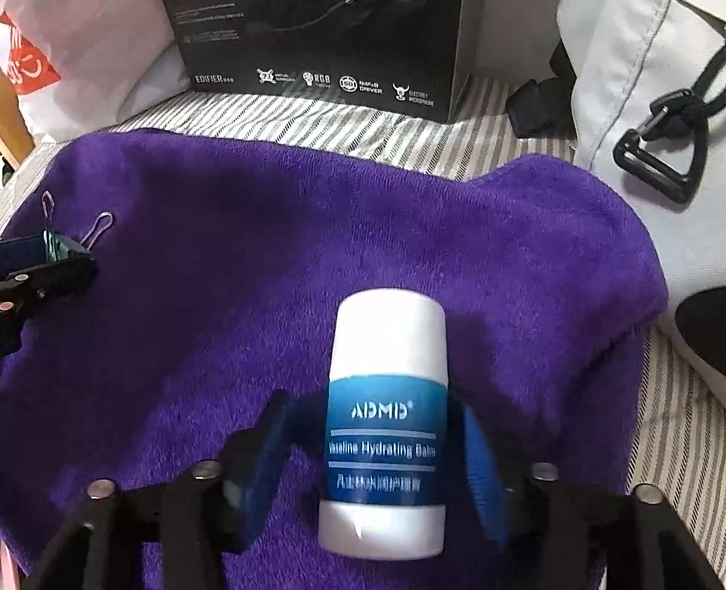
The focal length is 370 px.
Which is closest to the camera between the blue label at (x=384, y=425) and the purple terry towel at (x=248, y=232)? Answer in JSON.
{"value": "blue label"}
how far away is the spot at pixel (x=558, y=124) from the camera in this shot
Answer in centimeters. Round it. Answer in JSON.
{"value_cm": 19}
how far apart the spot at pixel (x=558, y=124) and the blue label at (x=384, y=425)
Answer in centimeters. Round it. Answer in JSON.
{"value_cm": 21}
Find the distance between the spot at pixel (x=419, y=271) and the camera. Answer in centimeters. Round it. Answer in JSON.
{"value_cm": 14}
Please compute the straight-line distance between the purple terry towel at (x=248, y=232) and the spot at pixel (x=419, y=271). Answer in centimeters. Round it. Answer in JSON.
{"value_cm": 8}
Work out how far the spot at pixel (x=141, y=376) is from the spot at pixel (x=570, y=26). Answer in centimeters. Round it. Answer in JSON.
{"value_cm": 28}
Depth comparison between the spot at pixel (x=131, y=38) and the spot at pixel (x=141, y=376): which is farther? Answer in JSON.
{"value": "spot at pixel (x=131, y=38)"}
